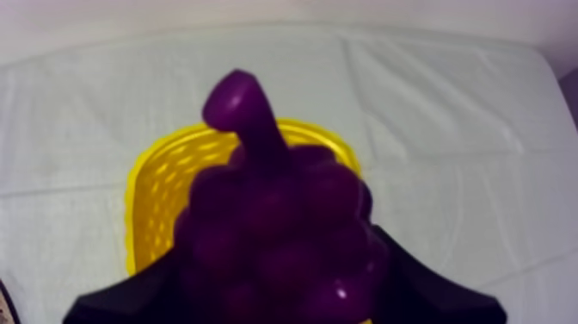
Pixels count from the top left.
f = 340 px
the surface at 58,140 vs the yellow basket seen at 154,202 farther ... the surface at 58,140
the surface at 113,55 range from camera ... 373mm
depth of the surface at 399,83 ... 428mm
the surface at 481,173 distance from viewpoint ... 405mm
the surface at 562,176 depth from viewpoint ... 438mm
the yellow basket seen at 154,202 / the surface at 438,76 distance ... 407mm
